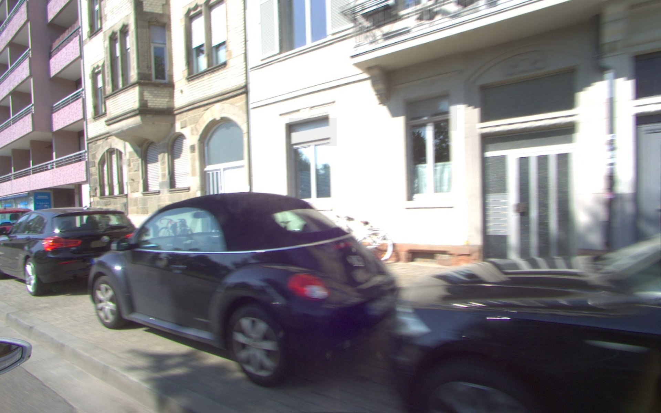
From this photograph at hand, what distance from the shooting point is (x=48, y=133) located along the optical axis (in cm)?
1942

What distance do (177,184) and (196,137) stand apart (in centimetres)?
205

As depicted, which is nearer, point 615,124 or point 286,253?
point 286,253

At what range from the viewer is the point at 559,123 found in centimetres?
565

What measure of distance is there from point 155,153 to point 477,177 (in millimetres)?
11444

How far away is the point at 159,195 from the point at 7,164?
2403 centimetres

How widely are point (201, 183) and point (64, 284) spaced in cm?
492

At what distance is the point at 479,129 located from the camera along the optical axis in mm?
6308

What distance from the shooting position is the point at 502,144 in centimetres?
627

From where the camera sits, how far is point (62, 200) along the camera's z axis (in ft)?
72.7

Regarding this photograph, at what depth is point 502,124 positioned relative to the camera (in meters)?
6.09

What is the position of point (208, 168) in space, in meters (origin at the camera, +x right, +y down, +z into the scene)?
(-3.92, -1.35, 10.83)

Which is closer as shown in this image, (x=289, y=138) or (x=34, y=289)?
(x=34, y=289)

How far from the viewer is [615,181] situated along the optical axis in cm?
511

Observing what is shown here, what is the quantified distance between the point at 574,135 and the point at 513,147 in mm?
918

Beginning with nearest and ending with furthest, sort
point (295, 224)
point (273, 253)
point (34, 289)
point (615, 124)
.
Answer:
1. point (273, 253)
2. point (295, 224)
3. point (615, 124)
4. point (34, 289)

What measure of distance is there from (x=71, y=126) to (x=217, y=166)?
11.8 meters

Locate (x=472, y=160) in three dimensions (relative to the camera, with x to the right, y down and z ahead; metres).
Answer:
(2.65, -0.94, 6.35)

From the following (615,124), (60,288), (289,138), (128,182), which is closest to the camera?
(615,124)

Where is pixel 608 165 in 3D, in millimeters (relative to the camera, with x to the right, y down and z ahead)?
(4302, -705, 5244)

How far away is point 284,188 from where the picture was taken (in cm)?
883

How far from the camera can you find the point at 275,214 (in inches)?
124

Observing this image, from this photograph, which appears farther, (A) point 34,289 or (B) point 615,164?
(A) point 34,289
